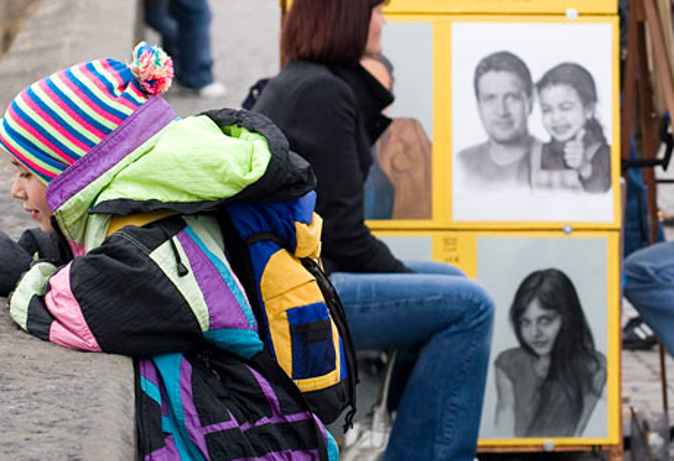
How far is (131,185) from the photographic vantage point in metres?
3.37

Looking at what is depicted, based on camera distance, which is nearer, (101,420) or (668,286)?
(101,420)

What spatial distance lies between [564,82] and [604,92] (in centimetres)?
12

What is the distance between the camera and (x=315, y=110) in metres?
5.30

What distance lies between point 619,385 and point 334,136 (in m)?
1.40

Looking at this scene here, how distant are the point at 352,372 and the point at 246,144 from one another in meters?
0.66

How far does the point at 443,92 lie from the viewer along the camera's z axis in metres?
6.14

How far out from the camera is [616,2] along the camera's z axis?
20.1 feet

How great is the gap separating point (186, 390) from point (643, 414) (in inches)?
125

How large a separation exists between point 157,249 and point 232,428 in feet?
1.06

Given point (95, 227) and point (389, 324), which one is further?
point (389, 324)

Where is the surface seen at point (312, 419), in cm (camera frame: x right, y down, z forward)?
(-4, 31, 354)

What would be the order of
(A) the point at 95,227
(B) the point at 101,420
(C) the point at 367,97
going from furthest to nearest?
(C) the point at 367,97 > (A) the point at 95,227 > (B) the point at 101,420

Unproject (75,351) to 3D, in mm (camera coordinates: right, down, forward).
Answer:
(-415, 193, 3385)

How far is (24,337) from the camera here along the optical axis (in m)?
3.48

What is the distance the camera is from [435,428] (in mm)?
5604

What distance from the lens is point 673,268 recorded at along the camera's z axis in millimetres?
6296

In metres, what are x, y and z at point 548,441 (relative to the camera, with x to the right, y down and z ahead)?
(0.62, 0.62, 6.23)

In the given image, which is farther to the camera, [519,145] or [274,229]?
[519,145]

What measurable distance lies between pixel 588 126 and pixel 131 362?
3.04 metres

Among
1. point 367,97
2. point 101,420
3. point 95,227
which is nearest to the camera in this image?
point 101,420

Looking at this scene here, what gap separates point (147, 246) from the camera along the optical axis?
3371 mm

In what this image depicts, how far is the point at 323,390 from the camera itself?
3.56 m
